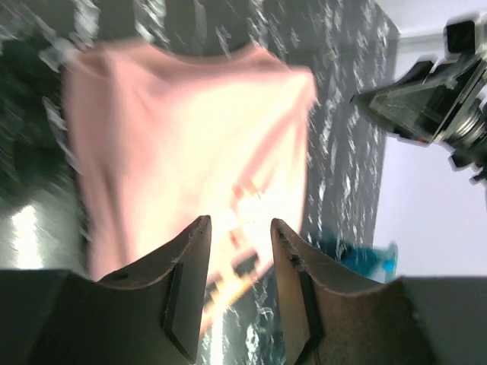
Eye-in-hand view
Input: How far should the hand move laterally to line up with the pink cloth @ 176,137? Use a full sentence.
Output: With respect to the gripper tips, the lateral displacement of the pink cloth @ 176,137 is 4.6 centimeters left.
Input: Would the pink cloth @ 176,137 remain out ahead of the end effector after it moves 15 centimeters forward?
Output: no
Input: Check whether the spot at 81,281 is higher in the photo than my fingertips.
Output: No.
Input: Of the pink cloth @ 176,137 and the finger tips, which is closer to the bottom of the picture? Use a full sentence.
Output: The finger tips are closer to the bottom edge than the pink cloth @ 176,137.
